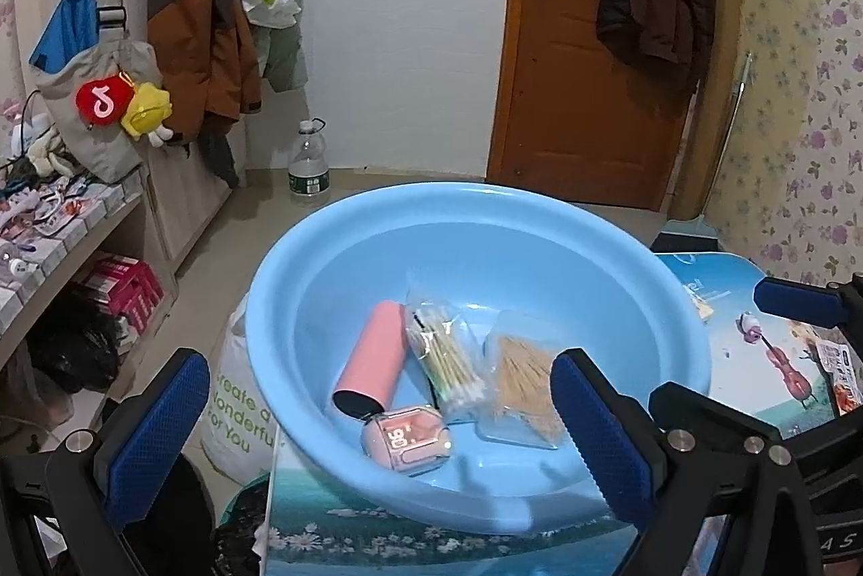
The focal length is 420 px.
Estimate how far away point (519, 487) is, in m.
0.198
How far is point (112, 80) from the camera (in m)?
0.685
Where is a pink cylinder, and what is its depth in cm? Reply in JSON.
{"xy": [363, 394], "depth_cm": 22.8}
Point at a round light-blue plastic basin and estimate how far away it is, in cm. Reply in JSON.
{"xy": [490, 251], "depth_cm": 31.7}
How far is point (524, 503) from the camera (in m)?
0.111
